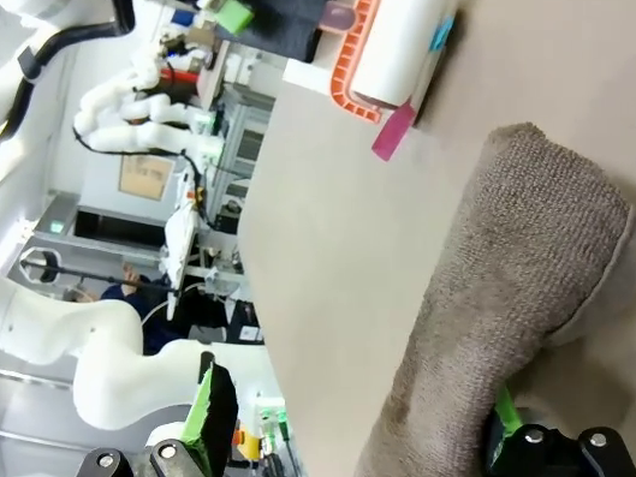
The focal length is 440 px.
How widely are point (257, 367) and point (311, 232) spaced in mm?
333

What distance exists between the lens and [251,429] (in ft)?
2.431

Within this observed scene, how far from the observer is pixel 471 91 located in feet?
0.910

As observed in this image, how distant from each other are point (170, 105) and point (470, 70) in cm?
264.8

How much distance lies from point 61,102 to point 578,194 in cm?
539.2

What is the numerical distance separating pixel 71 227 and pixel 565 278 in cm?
555.3

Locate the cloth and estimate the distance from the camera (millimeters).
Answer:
(512, 305), 129 millimeters

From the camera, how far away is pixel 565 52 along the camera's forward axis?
0.204m

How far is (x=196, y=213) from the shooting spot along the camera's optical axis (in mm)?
2188

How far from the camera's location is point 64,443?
2.575 metres

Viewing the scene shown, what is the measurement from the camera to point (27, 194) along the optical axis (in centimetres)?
426.2

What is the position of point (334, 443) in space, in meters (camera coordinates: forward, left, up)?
(0.361, -0.014, -0.182)

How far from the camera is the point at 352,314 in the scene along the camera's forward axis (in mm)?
375

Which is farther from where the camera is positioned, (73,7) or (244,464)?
(244,464)

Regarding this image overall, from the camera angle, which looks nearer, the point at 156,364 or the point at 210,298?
the point at 156,364

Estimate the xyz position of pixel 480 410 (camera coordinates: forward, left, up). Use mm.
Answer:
(125, -51, -54)

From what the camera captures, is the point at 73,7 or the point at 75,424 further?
the point at 75,424

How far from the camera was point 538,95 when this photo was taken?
8.73 inches
